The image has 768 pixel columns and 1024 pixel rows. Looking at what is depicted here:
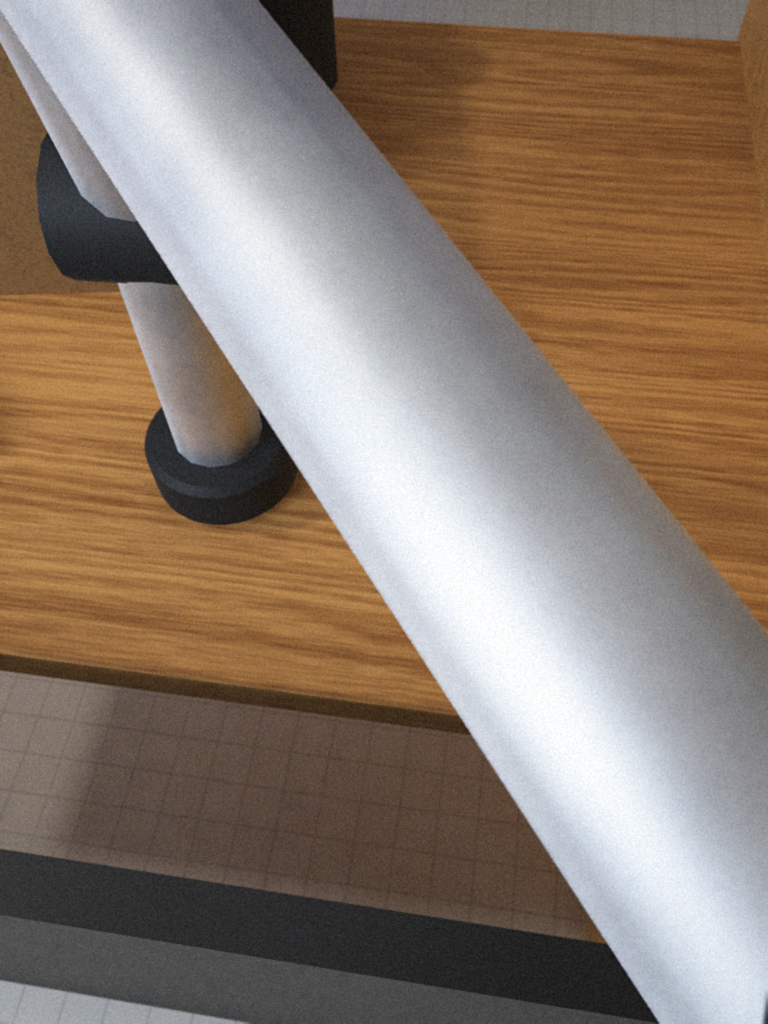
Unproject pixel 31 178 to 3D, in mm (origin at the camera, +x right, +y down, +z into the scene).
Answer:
(-208, -197, 520)

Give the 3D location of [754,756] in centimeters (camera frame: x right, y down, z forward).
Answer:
(4.9, 3.2, 11.7)

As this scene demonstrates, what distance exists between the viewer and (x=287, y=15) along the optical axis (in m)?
0.644

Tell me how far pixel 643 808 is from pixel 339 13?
2.266m

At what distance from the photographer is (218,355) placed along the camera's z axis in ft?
1.338

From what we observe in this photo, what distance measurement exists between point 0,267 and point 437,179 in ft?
1.027

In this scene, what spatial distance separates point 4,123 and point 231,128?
1.339 feet

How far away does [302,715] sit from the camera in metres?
1.126

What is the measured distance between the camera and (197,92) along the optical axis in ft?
0.526

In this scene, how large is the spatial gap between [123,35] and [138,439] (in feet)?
1.229

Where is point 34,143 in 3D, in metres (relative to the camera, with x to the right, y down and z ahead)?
(-0.199, -0.210, 0.500)

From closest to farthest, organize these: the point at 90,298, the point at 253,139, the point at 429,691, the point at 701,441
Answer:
the point at 253,139, the point at 429,691, the point at 701,441, the point at 90,298

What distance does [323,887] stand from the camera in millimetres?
1014

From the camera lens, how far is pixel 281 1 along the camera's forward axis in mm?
635

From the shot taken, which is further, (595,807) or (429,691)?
(429,691)

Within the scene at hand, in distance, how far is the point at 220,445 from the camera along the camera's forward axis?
0.457 meters

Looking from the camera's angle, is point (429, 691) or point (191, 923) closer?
point (191, 923)

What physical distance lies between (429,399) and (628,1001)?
0.230 meters

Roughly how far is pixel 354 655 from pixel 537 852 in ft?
2.280

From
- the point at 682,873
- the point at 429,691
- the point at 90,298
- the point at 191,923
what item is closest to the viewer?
the point at 682,873

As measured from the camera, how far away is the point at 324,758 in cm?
109.6

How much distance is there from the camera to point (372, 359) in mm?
141

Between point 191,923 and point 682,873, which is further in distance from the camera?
point 191,923
